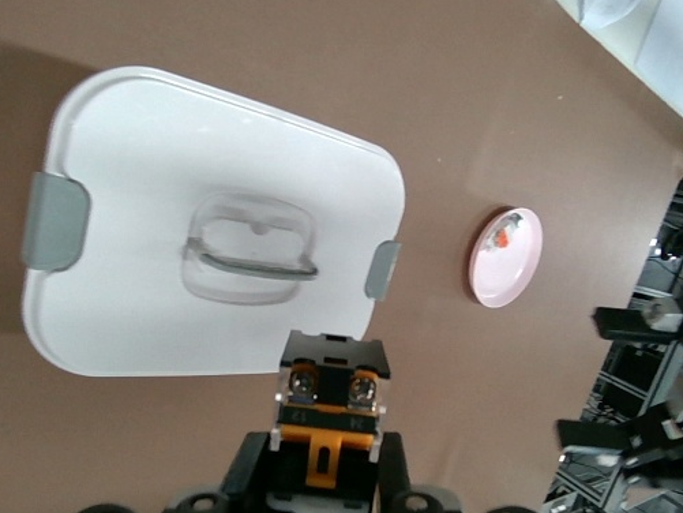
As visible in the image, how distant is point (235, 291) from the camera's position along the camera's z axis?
0.461 metres

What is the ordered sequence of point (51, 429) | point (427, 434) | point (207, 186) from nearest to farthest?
point (207, 186) → point (51, 429) → point (427, 434)

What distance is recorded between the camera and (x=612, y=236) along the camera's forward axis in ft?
3.805

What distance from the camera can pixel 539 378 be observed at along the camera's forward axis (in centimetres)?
117.1

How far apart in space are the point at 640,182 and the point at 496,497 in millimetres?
805

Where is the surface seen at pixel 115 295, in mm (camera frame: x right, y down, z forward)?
(-170, 30, 400)

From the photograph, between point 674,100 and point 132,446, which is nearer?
point 132,446

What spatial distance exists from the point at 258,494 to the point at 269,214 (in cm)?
33.9

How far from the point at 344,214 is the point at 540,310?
72.0 cm

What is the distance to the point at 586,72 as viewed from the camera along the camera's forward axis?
91.3 centimetres

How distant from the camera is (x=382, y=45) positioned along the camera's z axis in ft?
2.143

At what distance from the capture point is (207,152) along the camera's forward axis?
41.1cm

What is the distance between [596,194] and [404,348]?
1.763 ft

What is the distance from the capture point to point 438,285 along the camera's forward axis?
2.812ft

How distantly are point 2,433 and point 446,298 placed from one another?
635 millimetres

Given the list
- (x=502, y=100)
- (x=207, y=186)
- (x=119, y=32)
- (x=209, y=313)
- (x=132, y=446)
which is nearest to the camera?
(x=207, y=186)

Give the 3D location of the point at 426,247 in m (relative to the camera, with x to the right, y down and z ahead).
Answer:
(0.130, -0.013, 0.811)

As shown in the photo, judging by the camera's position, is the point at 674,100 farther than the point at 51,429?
Yes

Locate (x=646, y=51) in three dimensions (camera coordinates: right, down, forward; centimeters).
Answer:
(58.5, -39.3, 100.8)

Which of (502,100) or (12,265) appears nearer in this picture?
(12,265)

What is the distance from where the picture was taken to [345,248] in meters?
0.518

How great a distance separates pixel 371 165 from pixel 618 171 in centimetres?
80.1

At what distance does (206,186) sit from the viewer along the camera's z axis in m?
0.418
